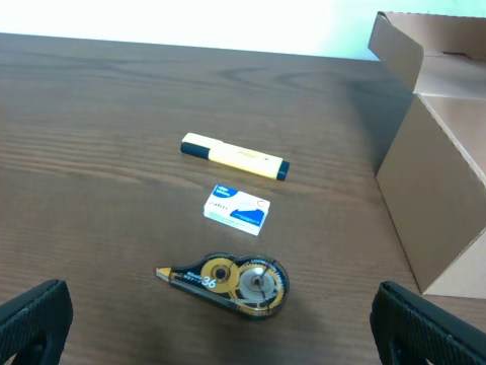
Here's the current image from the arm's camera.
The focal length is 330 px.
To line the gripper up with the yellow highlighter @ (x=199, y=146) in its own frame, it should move 2.0 cm to the left and 4.7 cm down.
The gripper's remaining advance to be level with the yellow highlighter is 26.1 cm.
